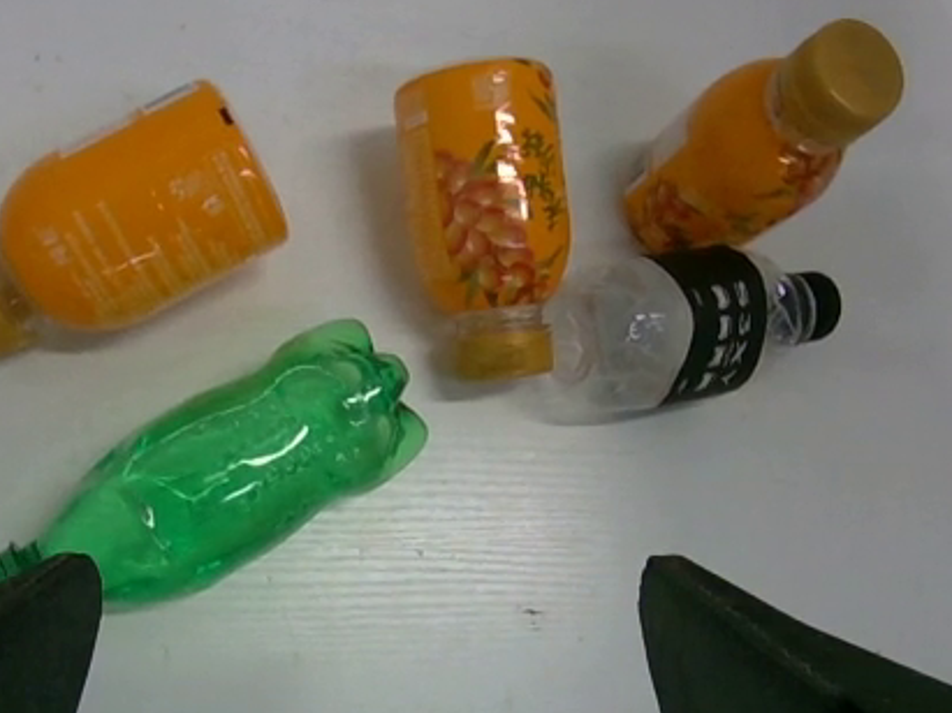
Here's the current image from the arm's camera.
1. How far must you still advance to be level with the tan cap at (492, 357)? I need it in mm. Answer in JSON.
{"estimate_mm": 172}
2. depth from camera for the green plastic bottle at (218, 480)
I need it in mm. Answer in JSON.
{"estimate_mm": 300}
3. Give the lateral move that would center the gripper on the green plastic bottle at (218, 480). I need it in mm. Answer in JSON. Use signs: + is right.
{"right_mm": -55}
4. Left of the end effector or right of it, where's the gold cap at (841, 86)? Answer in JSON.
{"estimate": "right"}
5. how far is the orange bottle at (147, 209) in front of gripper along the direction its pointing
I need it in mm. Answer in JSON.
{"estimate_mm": 165}
